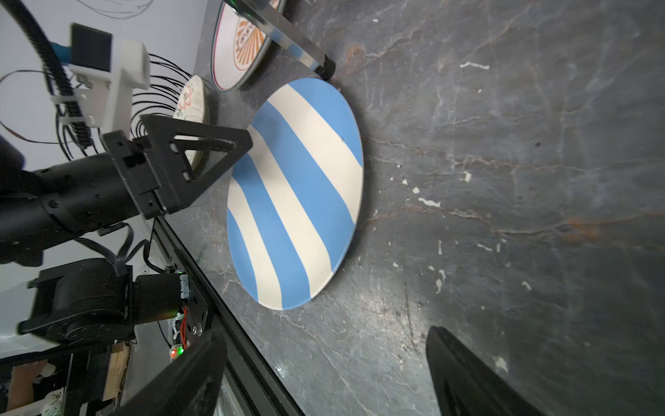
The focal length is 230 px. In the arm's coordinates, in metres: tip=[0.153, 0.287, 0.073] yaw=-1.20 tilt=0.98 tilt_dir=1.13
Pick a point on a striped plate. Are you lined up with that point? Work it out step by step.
Striped plate: at (296, 179)
Going straight down, the gripper lands at: (400, 309)
Gap right in the image ≈ -0.091 m
Gap up in the image ≈ 0.093 m
Image right, in the arm's axes = (cos(yaw), sin(yaw)) = (cos(-1.20), sin(-1.20)) = (0.362, -0.932)
Image up, in the arm's axes = (-sin(yaw), cos(yaw)) = (0.932, 0.362)
Move = gap right × image right + gap up × image up = -0.091 × (0.362, -0.932) + 0.093 × (0.932, 0.362) = (0.054, 0.118) m
Goal = tip + move = (0.153, 0.287) + (0.054, 0.118) = (0.207, 0.405) m
Length of the move = √(0.054² + 0.118²) = 0.130 m
Lined up (within 0.02 m)? 0.130 ≥ 0.02, so no
